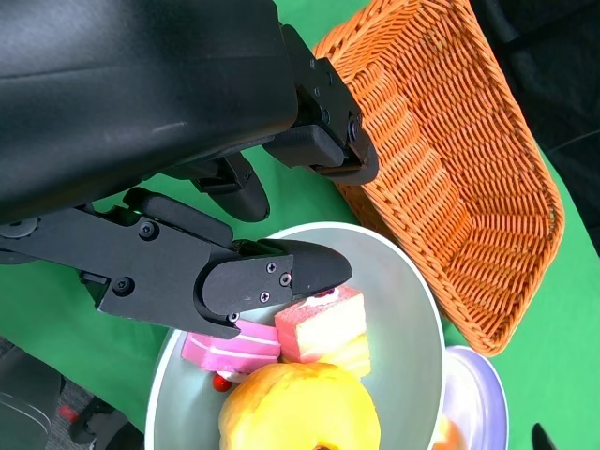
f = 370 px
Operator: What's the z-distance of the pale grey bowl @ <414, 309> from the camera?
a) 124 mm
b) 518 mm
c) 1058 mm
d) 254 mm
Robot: d
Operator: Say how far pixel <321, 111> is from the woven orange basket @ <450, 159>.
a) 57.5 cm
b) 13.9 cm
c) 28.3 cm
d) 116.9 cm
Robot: c
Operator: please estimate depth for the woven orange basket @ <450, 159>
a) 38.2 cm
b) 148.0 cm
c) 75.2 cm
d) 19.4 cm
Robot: a
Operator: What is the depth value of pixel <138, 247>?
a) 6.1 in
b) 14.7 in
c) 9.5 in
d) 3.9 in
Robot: d
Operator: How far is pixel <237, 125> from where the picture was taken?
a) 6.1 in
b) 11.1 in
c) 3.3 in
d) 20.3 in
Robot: c
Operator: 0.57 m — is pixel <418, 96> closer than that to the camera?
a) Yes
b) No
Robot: a
